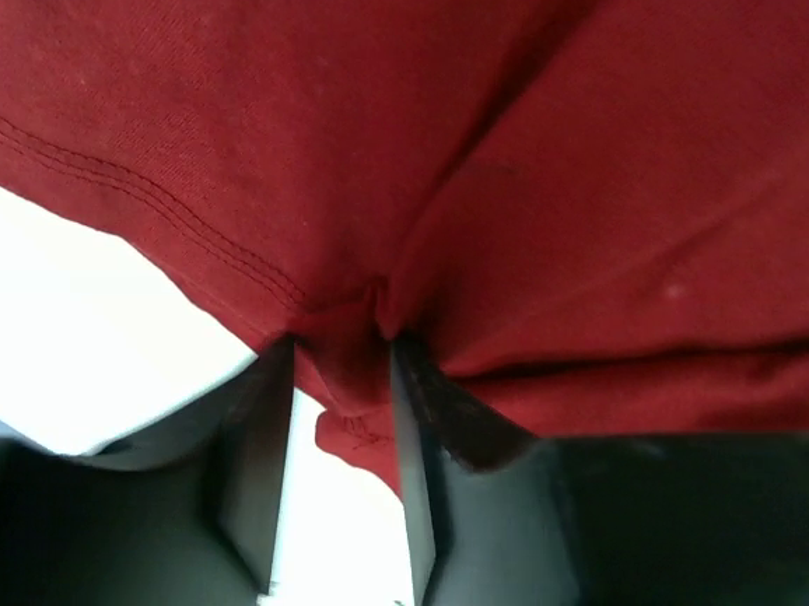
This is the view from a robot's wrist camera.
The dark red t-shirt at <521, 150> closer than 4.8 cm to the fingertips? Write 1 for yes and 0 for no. 0
